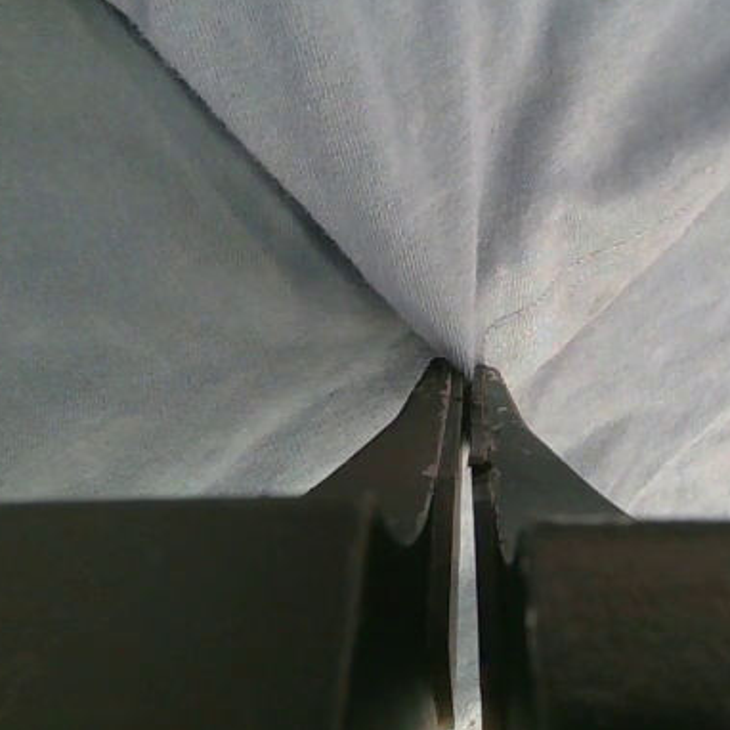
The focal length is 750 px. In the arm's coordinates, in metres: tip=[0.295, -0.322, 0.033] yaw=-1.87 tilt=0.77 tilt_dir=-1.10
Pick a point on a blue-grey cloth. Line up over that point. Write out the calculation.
Blue-grey cloth: at (534, 52)
Going straight down, the gripper lands at: (423, 352)
Error right in the image ~ 0.026 m
Error up in the image ~ 0.062 m
Image right, in the arm's axes = (cos(yaw), sin(yaw)) = (cos(-1.87), sin(-1.87)) = (-0.295, -0.956)
Image up, in the arm's axes = (-sin(yaw), cos(yaw)) = (0.956, -0.295)
Move = error right * image right + error up * image up = 0.026 * (-0.295, -0.956) + 0.062 * (0.956, -0.295) = (0.052, -0.043) m
New position = tip + move = (0.295, -0.322) + (0.052, -0.043) = (0.347, -0.365) m
Distance to move = sqrt(0.052**2 + (-0.043)**2) = 0.067 m
Lined up already (within 0.02 m)? 0.067 >= 0.02, so no
